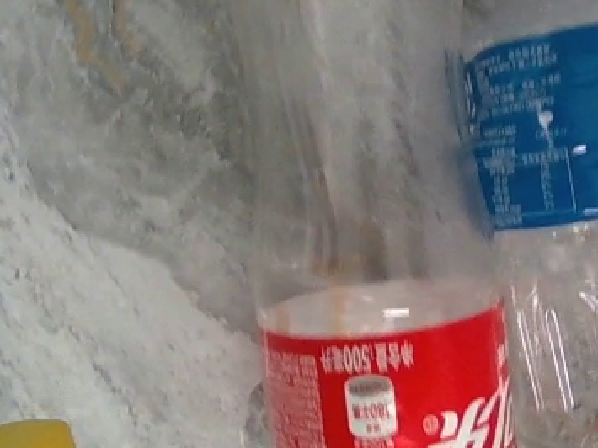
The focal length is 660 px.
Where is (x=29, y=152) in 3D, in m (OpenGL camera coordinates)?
(-0.067, 0.018, -0.176)

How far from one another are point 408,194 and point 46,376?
0.342ft

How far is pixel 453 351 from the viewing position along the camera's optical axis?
0.460ft

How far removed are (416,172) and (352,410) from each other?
5.6cm

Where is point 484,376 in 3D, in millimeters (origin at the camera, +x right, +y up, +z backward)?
(42, -34, -145)

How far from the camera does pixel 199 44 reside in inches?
7.26

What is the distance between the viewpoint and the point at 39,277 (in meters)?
0.178

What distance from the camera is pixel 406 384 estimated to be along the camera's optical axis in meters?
0.138

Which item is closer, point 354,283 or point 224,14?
point 354,283

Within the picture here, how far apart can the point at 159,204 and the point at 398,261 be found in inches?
2.80

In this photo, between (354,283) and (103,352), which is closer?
(354,283)

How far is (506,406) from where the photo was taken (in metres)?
0.152

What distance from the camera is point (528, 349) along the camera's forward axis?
167mm

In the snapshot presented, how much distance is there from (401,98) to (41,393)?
0.388 feet

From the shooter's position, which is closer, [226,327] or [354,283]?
[354,283]

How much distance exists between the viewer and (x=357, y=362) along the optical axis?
0.139 m

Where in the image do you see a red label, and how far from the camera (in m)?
(386, 433), 0.139 m

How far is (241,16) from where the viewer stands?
0.186m
